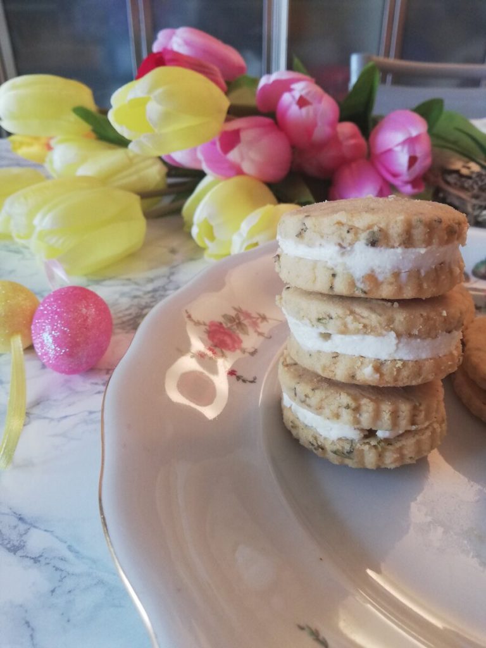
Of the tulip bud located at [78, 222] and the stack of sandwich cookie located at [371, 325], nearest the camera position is the stack of sandwich cookie.
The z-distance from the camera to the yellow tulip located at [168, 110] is 30 cm.
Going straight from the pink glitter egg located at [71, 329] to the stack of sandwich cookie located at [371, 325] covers 11 cm.
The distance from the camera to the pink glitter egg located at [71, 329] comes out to 25 cm.
